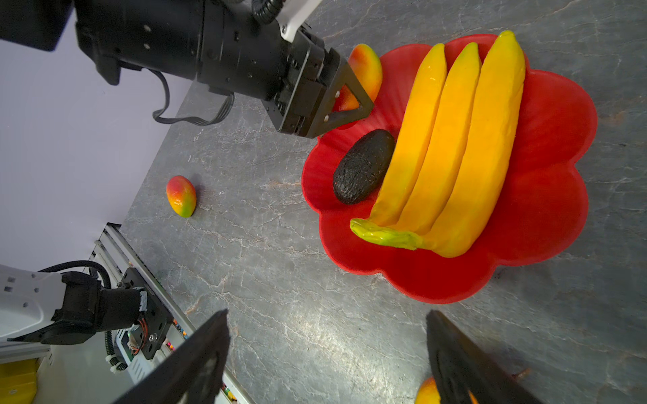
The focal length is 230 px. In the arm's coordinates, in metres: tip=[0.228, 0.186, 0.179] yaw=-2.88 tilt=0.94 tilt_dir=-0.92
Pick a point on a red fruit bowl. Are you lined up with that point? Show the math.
Red fruit bowl: pixel (546, 195)
Where the gripper would land, going straight down: (400, 302)
Gap right in the picture ≈ 0.128 m
Gap up in the picture ≈ 0.075 m
Picture right, in the arm's axes = (cos(yaw), sin(yaw)) = (cos(-2.88), sin(-2.88)) = (-0.966, -0.259)
Picture up, in the arm's axes = (-sin(yaw), cos(yaw)) = (0.259, -0.966)
Move = gap right × picture right + gap up × picture up = 0.128 × (-0.966, -0.259) + 0.075 × (0.259, -0.966) = (-0.104, -0.106) m
Target = tip + move = (0.228, 0.186) + (-0.104, -0.106) = (0.124, 0.080) m
Length of the move = √((-0.104)² + (-0.106)²) = 0.148 m
Lined up (within 0.02 m)? 0.148 ≥ 0.02, so no
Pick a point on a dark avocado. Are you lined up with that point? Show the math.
Dark avocado: pixel (362, 167)
Where the gripper would land, going straight down: (400, 302)
Gap right in the picture ≈ -0.014 m
Gap up in the picture ≈ 0.126 m
Picture right, in the arm's axes = (cos(yaw), sin(yaw)) = (cos(-2.88), sin(-2.88)) = (-0.966, -0.259)
Picture up, in the arm's axes = (-sin(yaw), cos(yaw)) = (0.259, -0.966)
Move = gap right × picture right + gap up × picture up = -0.014 × (-0.966, -0.259) + 0.126 × (0.259, -0.966) = (0.046, -0.118) m
Target = tip + move = (0.228, 0.186) + (0.046, -0.118) = (0.274, 0.068) m
Length of the move = √(0.046² + (-0.118)²) = 0.127 m
Lined up (within 0.02 m)? 0.127 ≥ 0.02, so no
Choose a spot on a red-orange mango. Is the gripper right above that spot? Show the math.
Red-orange mango: pixel (367, 66)
Where the gripper would land, going straight down: (400, 302)
Gap right in the picture ≈ 0.011 m (measured parallel to the ground, though from here the point appears left of the landing spot)
Gap up in the picture ≈ 0.208 m
Picture right, in the arm's axes = (cos(yaw), sin(yaw)) = (cos(-2.88), sin(-2.88)) = (-0.966, -0.259)
Picture up, in the arm's axes = (-sin(yaw), cos(yaw)) = (0.259, -0.966)
Move = gap right × picture right + gap up × picture up = 0.011 × (-0.966, -0.259) + 0.208 × (0.259, -0.966) = (0.043, -0.204) m
Target = tip + move = (0.228, 0.186) + (0.043, -0.204) = (0.271, -0.018) m
Length of the move = √(0.043² + (-0.204)²) = 0.208 m
Lined up (within 0.02 m)? 0.208 ≥ 0.02, so no
